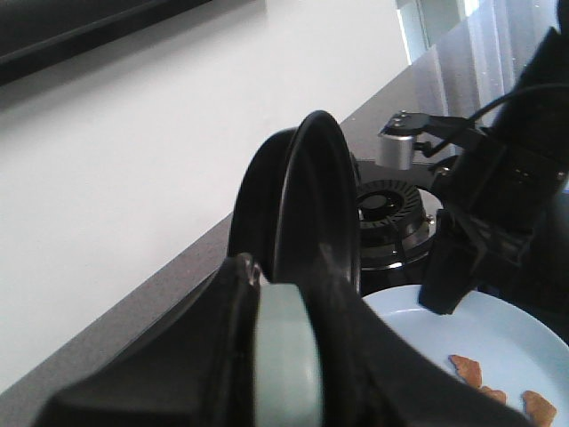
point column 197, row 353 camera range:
7.1 cm
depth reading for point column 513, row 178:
28.0 cm
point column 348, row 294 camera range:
9.6 cm
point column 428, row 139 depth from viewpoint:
29.5 cm
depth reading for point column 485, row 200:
29.0 cm
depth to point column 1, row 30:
41.0 cm
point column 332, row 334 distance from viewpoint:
8.6 cm
